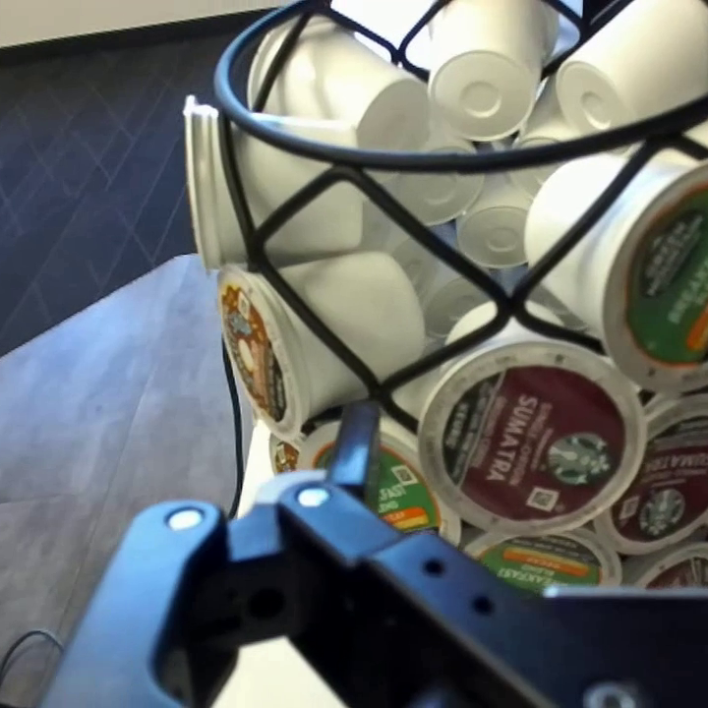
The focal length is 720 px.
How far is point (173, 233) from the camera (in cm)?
240.7
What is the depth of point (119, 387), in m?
1.864
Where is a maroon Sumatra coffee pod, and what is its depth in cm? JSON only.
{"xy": [534, 443], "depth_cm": 16.2}
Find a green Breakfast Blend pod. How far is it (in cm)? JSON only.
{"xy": [701, 275], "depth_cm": 14.9}
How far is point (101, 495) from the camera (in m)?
1.598
